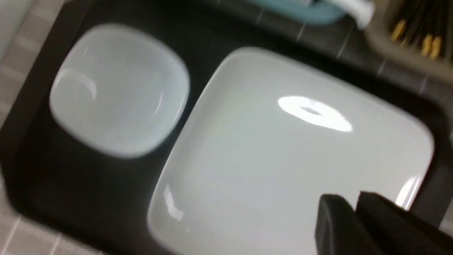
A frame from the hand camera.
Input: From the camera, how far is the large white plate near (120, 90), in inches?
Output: 13.3 inches
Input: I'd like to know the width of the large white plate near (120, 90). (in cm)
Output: 12.6 centimeters
